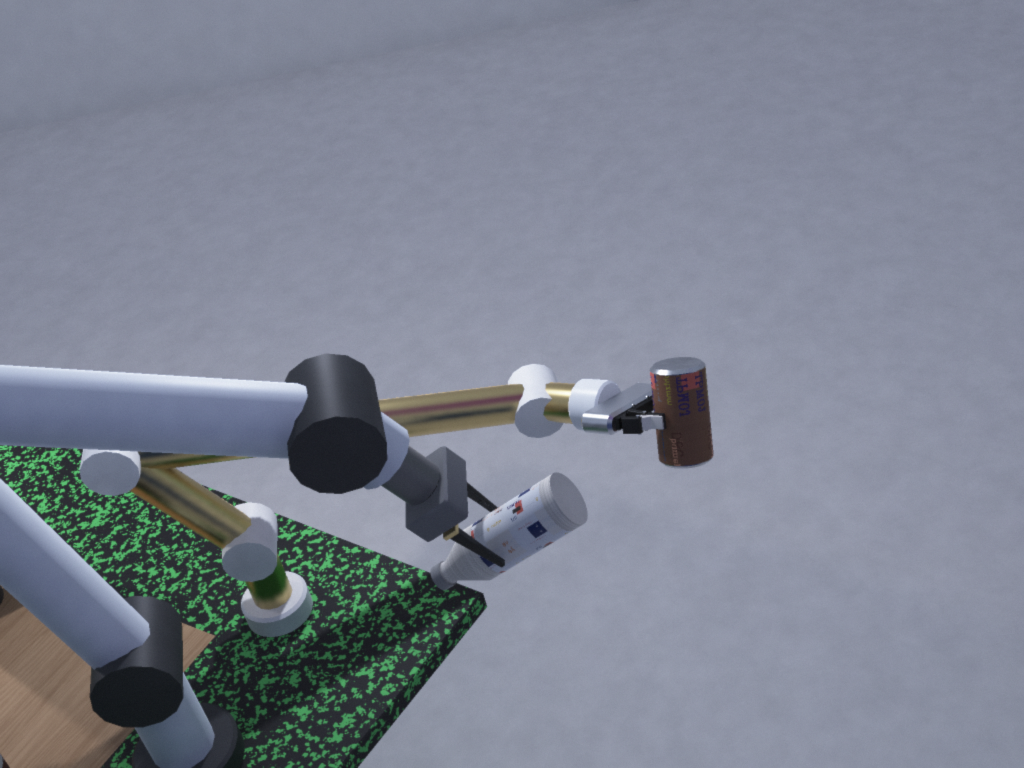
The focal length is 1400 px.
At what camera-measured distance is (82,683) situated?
5.789 ft

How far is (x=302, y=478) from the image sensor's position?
1.35m

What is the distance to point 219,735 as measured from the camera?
161.2 cm

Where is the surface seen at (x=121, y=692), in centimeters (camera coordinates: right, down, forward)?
(-41.1, 32.5, 146.9)

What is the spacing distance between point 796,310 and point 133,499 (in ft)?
5.70

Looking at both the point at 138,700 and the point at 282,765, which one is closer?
the point at 138,700

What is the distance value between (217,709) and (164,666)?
19.5cm

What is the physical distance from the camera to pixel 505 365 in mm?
3278

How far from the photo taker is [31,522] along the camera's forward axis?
53.91 inches

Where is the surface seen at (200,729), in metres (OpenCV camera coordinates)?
(-0.352, 0.390, 1.576)

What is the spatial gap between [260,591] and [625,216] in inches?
84.81

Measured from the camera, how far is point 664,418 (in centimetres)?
164.7

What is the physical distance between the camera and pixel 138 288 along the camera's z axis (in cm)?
386.1

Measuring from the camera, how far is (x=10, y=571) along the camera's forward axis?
1.36m

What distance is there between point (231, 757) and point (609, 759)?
94.8cm

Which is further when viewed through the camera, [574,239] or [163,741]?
[574,239]
